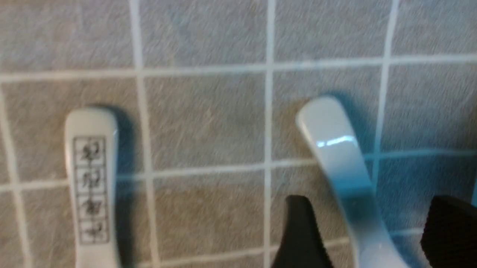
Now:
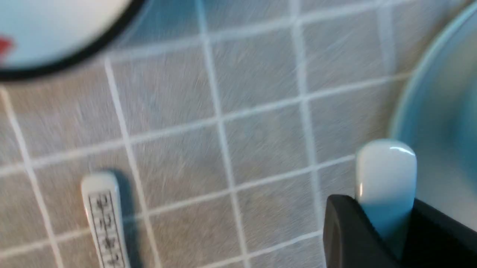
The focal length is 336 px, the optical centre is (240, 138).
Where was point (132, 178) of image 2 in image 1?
[139, 124]
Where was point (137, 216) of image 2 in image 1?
[137, 176]
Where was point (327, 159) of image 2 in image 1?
[392, 147]
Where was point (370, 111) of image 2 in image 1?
[462, 96]
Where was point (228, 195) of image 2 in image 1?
[262, 171]
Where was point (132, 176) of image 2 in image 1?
[138, 121]
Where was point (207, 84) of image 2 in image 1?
[265, 13]
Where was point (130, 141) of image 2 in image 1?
[144, 73]
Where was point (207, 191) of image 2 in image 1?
[233, 160]
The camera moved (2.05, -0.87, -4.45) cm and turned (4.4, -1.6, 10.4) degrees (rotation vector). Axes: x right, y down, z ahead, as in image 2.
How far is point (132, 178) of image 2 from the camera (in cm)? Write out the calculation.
In image 1: (139, 124)
Lens distortion: small
Corrected for the turn = (139, 124) rotated by (-4.4, 1.6, -10.4) degrees = (150, 167)
Shift in x = 150 − 132 = 18 px
Pixels from centre = 150 − 240 = -90 px
Depth = (focal length × move right − pixels from centre × move ahead) / shift = (336 × 2.05 − (-90) × (-4.45)) / 18 = (688.8 − 400.5) / 18 = 288.3 / 18 = 16.0 cm
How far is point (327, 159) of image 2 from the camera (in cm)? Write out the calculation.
In image 1: (392, 147)
Lens distortion: small
Corrected for the turn = (392, 147) rotated by (-4.4, 1.6, -10.4) degrees = (405, 144)
Shift in x = 405 − 327 = 78 px
Pixels from centre = 405 − 240 = 165 px
Depth = (focal length × move right − pixels from centre × move ahead) / shift = (336 × 2.05 − 165 × (-4.45)) / 78 = (688.8 − (-734.25)) / 78 = 1423.05 / 78 = 18.2 cm
